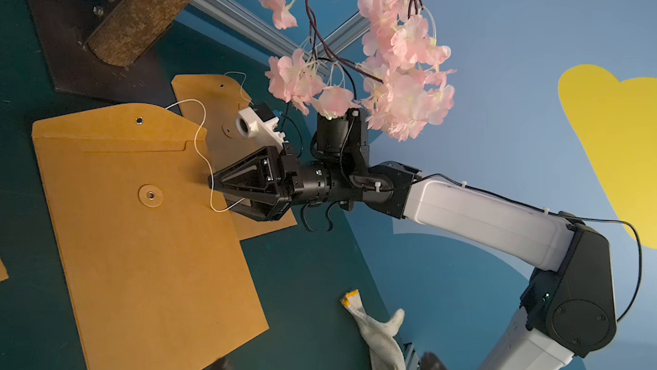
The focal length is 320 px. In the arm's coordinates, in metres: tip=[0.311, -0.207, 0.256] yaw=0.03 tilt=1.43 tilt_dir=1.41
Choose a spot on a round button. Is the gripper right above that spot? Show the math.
Round button: at (151, 195)
Where the gripper would land: below the picture
Error right in the picture ≈ -0.002 m
Error up in the picture ≈ 0.215 m
Picture right, in the arm's axes = (cos(yaw), sin(yaw)) = (cos(0.03), sin(0.03)) = (1.000, 0.030)
Picture up, in the arm's axes = (-sin(yaw), cos(yaw)) = (-0.030, 1.000)
Move = error right * picture right + error up * picture up = -0.002 * (1.000, 0.030) + 0.215 * (-0.030, 1.000) = (-0.008, 0.215) m
New position = tip + move = (0.311, -0.207) + (-0.008, 0.215) = (0.303, 0.008) m
Distance to move = sqrt((-0.008)^2 + 0.215^2) = 0.215 m
Lined up (within 0.02 m)? 0.215 >= 0.02, so no
